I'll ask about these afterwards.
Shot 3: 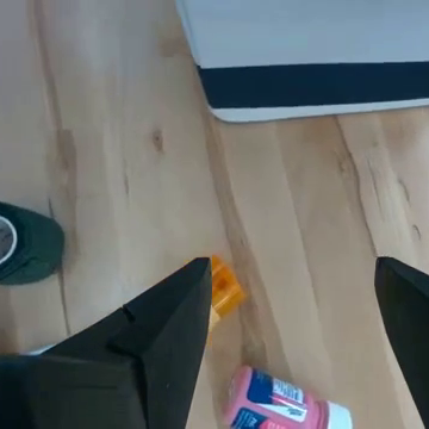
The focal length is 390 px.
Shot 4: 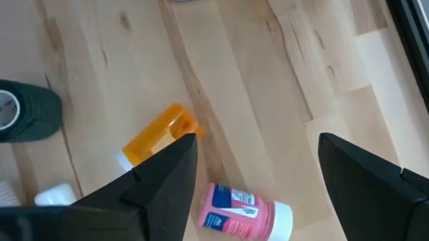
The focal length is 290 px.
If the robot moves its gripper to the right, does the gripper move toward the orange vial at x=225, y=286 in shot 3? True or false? False
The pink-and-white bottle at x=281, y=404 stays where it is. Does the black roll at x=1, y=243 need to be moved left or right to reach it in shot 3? Right
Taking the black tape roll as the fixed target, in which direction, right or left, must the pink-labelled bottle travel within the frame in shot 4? Left
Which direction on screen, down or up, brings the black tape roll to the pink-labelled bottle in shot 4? Down
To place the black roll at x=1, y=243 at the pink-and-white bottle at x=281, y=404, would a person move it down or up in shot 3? Down
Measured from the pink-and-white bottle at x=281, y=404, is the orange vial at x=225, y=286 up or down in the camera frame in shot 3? Up
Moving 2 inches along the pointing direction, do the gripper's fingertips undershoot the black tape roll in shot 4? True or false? True
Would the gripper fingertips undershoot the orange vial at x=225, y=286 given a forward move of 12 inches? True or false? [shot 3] False
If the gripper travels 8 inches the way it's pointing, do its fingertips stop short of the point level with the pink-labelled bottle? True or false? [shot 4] False
